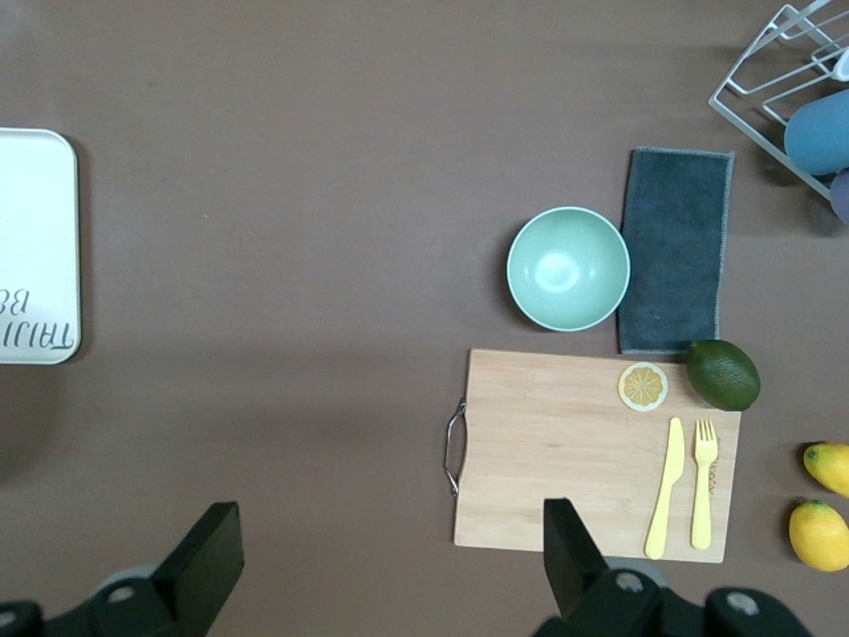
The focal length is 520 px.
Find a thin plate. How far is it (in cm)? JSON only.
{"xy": [40, 228], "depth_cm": 58.0}
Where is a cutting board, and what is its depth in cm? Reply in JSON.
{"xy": [552, 431], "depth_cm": 59.7}
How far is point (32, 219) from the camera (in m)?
0.579
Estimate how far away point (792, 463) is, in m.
0.614
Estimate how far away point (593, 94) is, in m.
0.583
